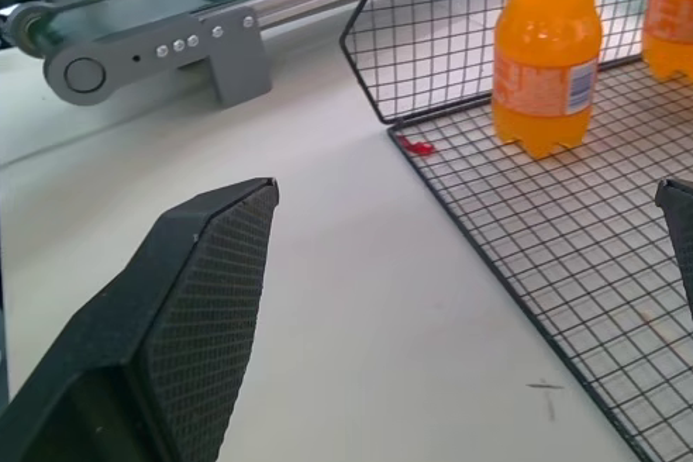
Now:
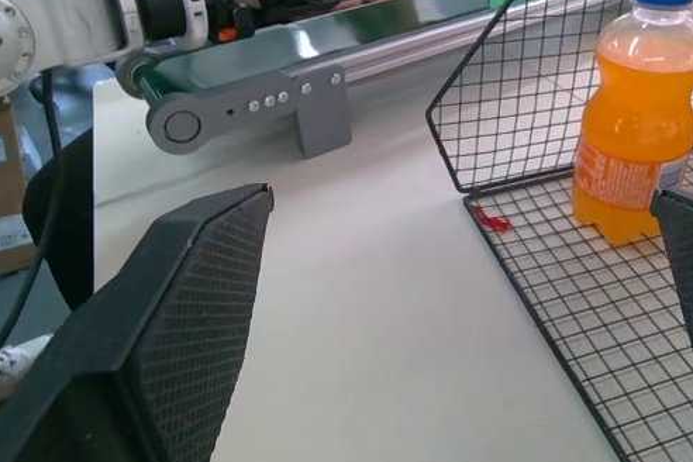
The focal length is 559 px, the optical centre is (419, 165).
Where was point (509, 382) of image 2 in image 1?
[437, 287]
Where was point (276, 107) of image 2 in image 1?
[187, 52]
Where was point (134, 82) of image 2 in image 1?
[30, 39]
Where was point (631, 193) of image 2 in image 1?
[546, 101]
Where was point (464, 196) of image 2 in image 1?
[388, 127]
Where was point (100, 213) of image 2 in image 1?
[4, 176]
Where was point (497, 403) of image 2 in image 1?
[426, 307]
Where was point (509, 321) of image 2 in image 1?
[435, 234]
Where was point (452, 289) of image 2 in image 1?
[379, 211]
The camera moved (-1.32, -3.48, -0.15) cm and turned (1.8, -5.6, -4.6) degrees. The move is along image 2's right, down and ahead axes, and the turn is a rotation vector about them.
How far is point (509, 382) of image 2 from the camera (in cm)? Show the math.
Match in image 1: (437, 287)
Lens distortion: small
Without the rotation = (437, 287) rotated by (-1.8, 5.6, 4.6) degrees = (482, 310)
Parallax in y = 310 - 382 = -72 px
Pixels from centre = 310 - 165 = 145 px
Depth = (focal length × move down - pixels from centre × move ahead) / parallax = (559 × (-3.48) - 145 × (-0.15)) / (-72) = (-1945.32 - (-21.75)) / (-72) = -1923.57 / (-72) = 26.7 cm
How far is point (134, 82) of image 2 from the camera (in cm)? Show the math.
Match in image 1: (30, 39)
Lens distortion: too large to triangulate
Depth by eye ≈ 41.4 cm
